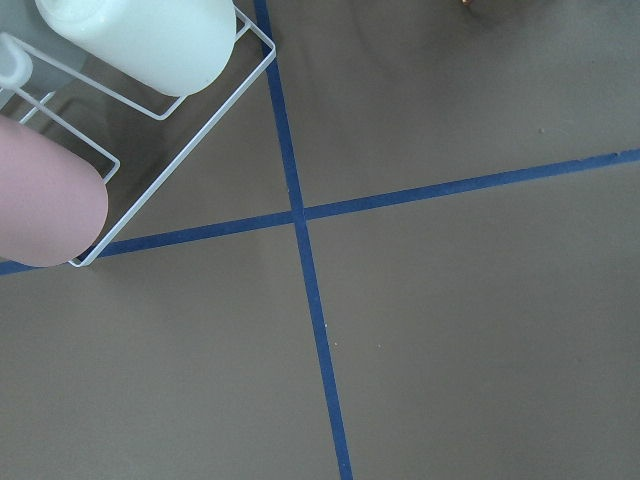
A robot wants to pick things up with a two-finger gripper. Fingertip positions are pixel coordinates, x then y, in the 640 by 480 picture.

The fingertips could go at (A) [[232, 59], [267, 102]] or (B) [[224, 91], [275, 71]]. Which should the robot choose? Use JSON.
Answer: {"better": "A", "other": "slips"}

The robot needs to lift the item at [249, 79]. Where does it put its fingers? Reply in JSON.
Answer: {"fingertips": [[239, 69], [263, 92]]}

